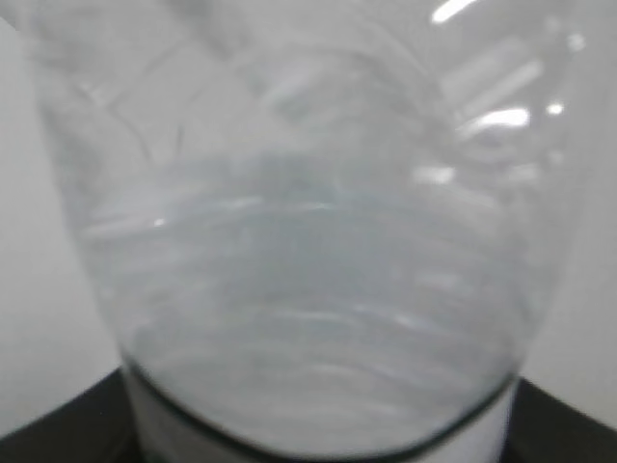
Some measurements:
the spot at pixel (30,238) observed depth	0.310 metres
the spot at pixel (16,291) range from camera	0.281 metres
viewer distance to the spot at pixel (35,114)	0.386 metres
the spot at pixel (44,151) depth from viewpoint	0.367 metres
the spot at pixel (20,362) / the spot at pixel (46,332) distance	0.023 metres
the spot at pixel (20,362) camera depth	0.256 metres
